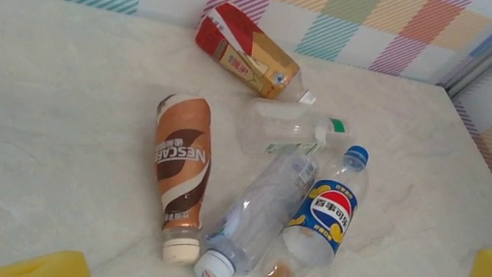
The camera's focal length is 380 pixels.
If this photo were flipped upside down, would the brown bottle @ <182, 173> appear above the green cap @ <337, 126>?

yes

In a mirrored copy of this image, which would be further right, the brown bottle @ <182, 173> or the blue Pepsi label @ <326, 213>?

the brown bottle

Which way would a fan aimed from the brown bottle @ <182, 173> at the blue Pepsi label @ <326, 213> push the air, left or right as seen by the camera?

right

